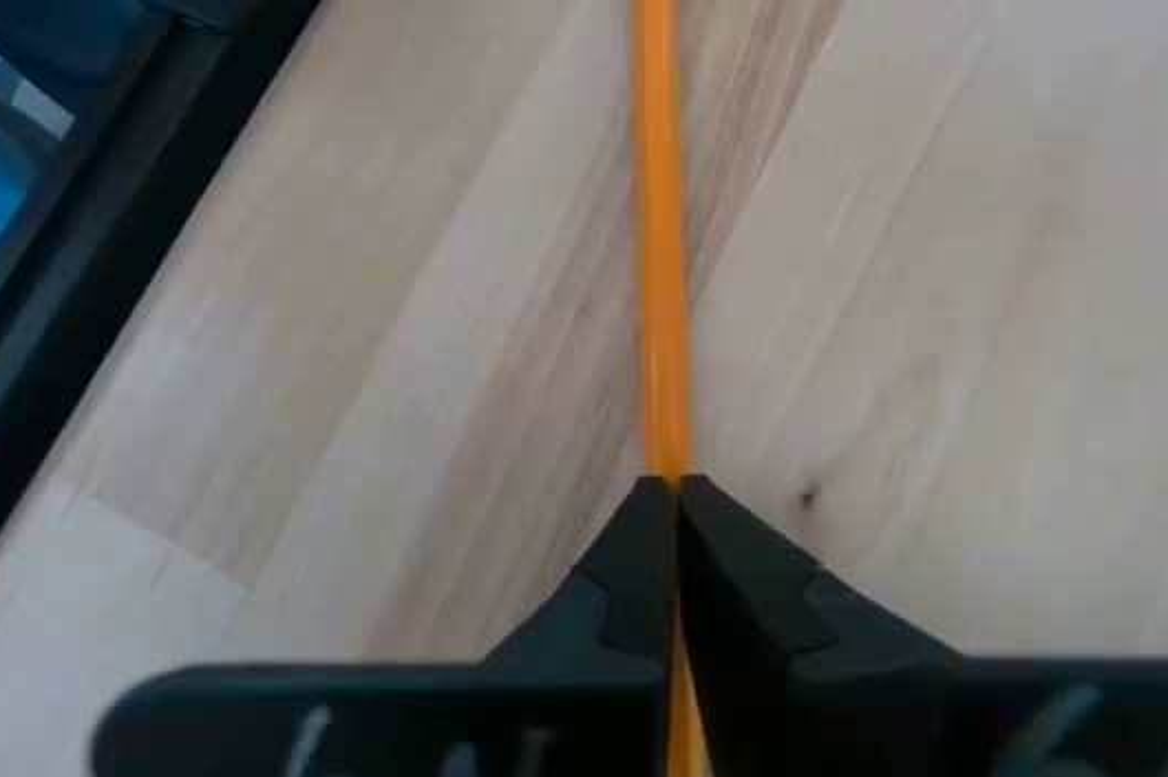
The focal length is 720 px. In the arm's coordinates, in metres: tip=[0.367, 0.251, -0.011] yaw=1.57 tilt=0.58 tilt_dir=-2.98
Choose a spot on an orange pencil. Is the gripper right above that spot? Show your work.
Orange pencil: at (656, 431)
Where the gripper would land: (675, 522)
Offset right in the picture ≈ -0.003 m
Offset up in the picture ≈ 0.012 m
Picture right, in the arm's axes = (cos(yaw), sin(yaw)) = (cos(1.57), sin(1.57)) = (0.001, 1.000)
Picture up, in the arm's axes = (-sin(yaw), cos(yaw)) = (-1.000, 0.001)
Move = offset right * picture right + offset up * picture up = -0.003 * (0.001, 1.000) + 0.012 * (-1.000, 0.001) = (-0.012, -0.003) m
New position = tip + move = (0.367, 0.251) + (-0.012, -0.003) = (0.355, 0.248) m
Distance to move = sqrt((-0.012)^2 + (-0.003)^2) = 0.012 m
Lined up (within 0.02 m)? 0.012 < 0.02, so yes
